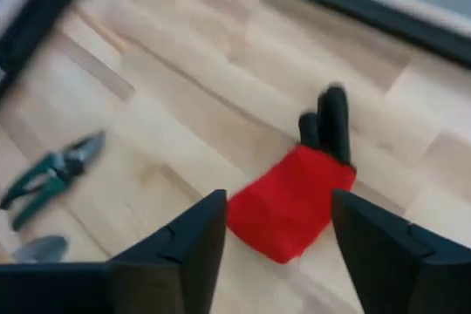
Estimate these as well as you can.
the silver blade at [44, 249] z-depth - 33.2cm
the silver blade at [44, 249] left or right of hand - Left
the silver blade at [44, 249] vertical displacement from fingertip boresight, wrist camera - Down by 16.5cm
